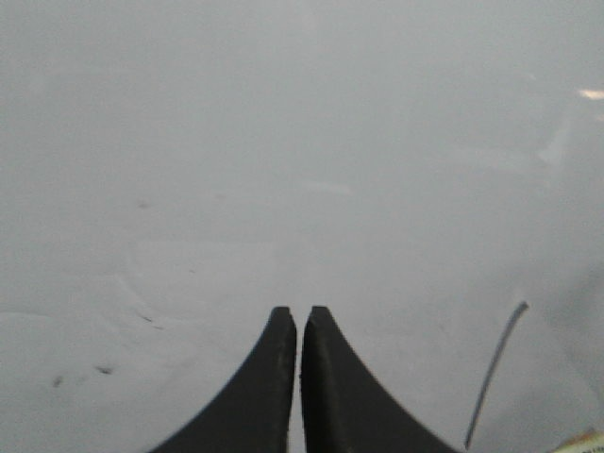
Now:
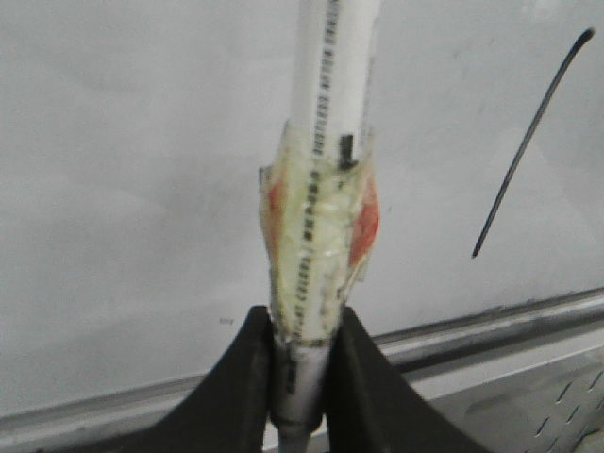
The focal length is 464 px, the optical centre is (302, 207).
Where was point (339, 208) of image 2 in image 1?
out of view
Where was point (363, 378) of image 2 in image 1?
on the gripper
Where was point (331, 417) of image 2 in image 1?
on the gripper
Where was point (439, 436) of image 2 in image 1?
on the gripper
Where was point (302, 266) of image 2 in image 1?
out of view
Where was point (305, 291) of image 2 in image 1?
out of view
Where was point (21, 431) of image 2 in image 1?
out of view
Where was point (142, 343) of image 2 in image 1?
out of view
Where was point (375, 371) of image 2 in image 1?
on the gripper
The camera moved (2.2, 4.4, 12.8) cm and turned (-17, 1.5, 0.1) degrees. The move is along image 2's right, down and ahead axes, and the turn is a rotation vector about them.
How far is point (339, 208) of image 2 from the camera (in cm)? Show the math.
Match in image 1: out of view, so can't triangulate
Depth ≈ 8.5 cm
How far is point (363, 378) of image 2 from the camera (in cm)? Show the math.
Match in image 1: it moves with the camera, so can't triangulate
Depth ≈ 8.0 cm
